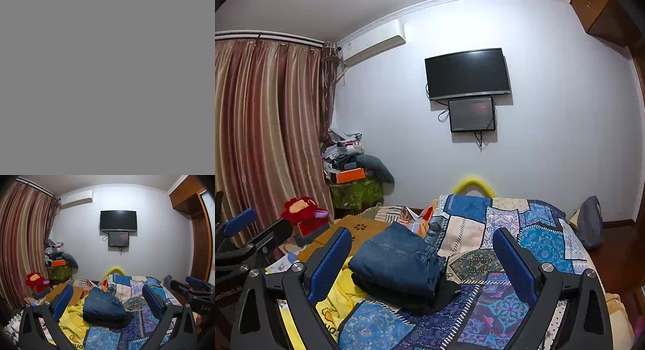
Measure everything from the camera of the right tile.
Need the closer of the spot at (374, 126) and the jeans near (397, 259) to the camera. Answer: the jeans near (397, 259)
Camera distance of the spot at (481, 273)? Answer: 46.9 centimeters
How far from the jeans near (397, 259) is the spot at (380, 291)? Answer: 10.8 centimeters
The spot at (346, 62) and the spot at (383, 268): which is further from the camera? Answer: the spot at (346, 62)
